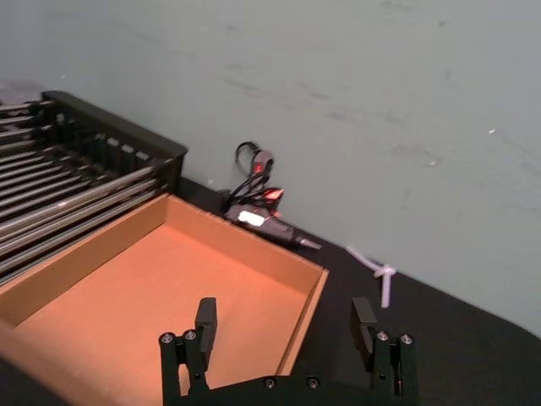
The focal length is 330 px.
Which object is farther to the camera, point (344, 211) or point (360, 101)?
point (344, 211)

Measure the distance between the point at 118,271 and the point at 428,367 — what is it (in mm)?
310

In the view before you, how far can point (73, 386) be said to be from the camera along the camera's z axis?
201 millimetres

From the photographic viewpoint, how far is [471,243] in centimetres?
39.0

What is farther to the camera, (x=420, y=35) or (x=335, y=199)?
(x=335, y=199)

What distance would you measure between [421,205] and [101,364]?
1.173ft

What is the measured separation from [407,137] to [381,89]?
0.061 meters

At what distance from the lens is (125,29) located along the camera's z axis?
0.456 metres

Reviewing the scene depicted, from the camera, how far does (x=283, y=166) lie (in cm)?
44.0

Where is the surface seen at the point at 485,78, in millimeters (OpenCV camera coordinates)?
(208, -127, 323)

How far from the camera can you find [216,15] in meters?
0.401

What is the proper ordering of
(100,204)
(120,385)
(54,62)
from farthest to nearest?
1. (54,62)
2. (100,204)
3. (120,385)

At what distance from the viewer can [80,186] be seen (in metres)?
0.395

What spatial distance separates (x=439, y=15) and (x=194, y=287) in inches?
13.91

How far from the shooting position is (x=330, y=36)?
361mm

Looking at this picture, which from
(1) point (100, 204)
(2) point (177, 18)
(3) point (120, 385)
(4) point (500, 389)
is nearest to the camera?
(3) point (120, 385)

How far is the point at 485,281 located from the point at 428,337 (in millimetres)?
116

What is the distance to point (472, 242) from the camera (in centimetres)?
38.9

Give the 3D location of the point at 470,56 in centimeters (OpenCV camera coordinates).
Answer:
(19.2, -14.8, 32.1)

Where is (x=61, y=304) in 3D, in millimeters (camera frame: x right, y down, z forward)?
(-173, 79, 270)

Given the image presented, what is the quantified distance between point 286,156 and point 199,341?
0.312m

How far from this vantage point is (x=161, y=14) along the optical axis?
1.402 feet

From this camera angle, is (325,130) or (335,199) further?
(335,199)
